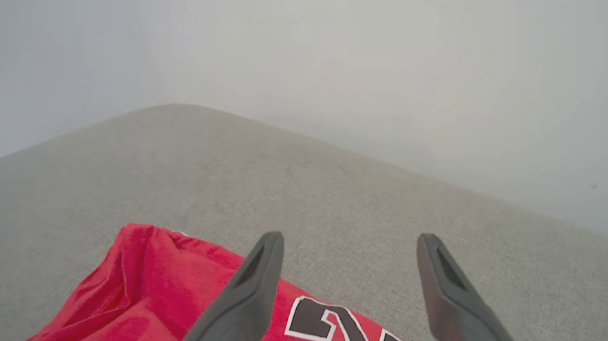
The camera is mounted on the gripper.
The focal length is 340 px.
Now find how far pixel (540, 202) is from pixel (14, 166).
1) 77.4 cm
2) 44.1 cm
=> 1) 77.4 cm
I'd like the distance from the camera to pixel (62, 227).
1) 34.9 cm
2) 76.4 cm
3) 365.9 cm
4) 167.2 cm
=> 1) 34.9 cm
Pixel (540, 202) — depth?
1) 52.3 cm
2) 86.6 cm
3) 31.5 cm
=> 1) 52.3 cm
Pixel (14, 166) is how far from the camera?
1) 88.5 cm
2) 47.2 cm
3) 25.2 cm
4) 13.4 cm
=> 2) 47.2 cm
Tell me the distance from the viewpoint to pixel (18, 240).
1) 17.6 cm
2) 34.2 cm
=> 2) 34.2 cm
